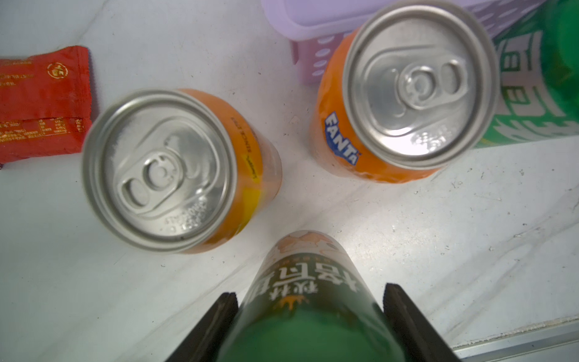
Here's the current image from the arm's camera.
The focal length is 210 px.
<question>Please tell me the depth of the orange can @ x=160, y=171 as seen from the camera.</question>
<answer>~74 mm.</answer>
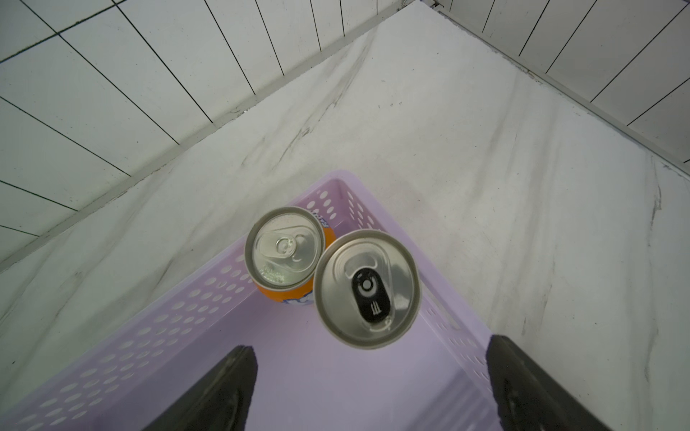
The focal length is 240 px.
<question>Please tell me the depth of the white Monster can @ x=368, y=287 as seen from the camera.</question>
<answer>~118 mm.</answer>
